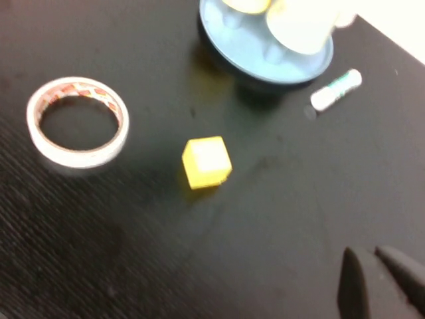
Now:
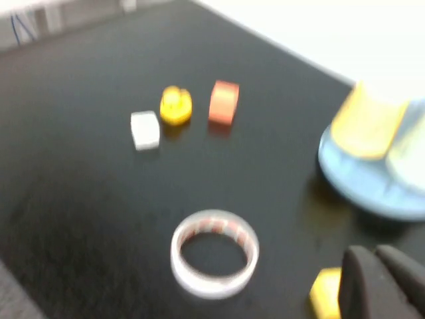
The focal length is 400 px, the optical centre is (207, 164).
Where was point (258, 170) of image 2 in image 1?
[134, 33]
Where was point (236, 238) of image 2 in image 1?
[107, 103]
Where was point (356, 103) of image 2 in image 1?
out of view
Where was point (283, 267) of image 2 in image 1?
[156, 135]
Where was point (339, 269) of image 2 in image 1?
[212, 135]
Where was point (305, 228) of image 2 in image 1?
[182, 96]
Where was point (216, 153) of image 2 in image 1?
[85, 10]
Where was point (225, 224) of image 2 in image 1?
[94, 91]
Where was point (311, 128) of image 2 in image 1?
out of view
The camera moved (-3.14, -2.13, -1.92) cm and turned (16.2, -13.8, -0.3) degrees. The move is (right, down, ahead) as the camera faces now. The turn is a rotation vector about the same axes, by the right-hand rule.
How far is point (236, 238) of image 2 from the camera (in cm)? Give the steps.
Same point in image 1: (107, 103)
Lens distortion: small
With the camera's turn undone = (107, 103) rotated by (-16.2, 13.8, 0.3) degrees = (206, 217)
Parallax in x = 206 − 236 = -30 px
Pixels from centre = 206 − 207 = -1 px
Depth = (focal length × move right − pixels from centre × move ahead) / parallax = (400 × (-3.14) − (-1) × (-1.92)) / (-30) = (-1256 − 1.92) / (-30) = -1257.92 / (-30) = 41.9 cm
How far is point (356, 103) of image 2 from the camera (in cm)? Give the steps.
Same point in image 1: out of view, so can't triangulate
Estimated depth ≈ 45.3 cm
